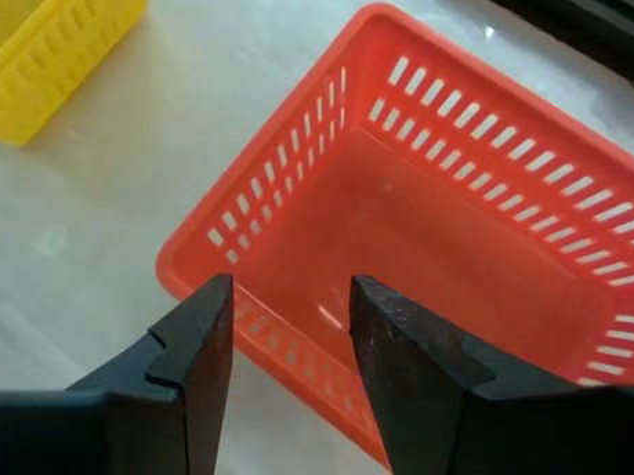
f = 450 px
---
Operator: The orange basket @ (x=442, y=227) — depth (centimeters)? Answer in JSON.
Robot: {"estimate_cm": 18.2}
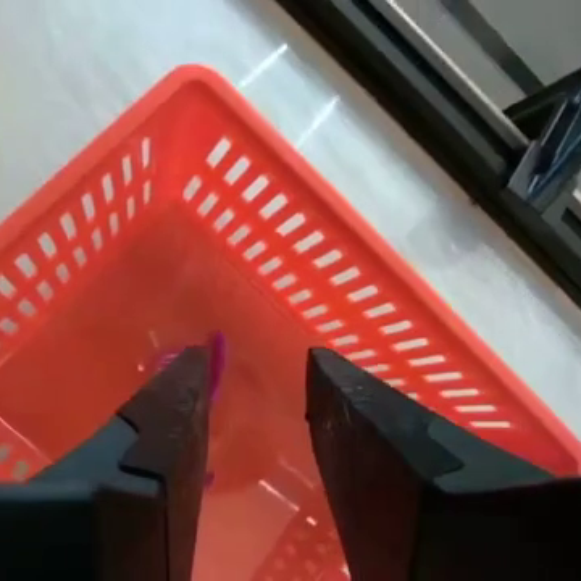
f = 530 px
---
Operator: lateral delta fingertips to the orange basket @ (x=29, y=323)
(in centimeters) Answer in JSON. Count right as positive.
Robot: {"right_cm": -6.7}
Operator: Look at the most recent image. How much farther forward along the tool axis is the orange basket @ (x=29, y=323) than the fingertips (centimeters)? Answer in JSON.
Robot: {"estimate_cm": 4.5}
